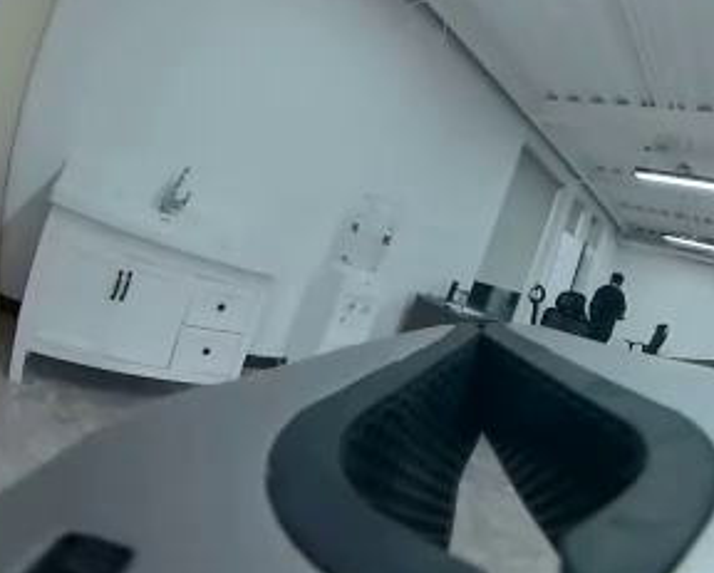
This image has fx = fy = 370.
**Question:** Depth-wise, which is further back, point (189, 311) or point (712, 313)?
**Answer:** Point (712, 313).

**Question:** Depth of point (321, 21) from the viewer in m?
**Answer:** About 1.95 m.

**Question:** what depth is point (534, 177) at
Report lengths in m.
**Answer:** About 4.13 m.

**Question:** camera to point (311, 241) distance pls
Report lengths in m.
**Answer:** About 2.56 m.

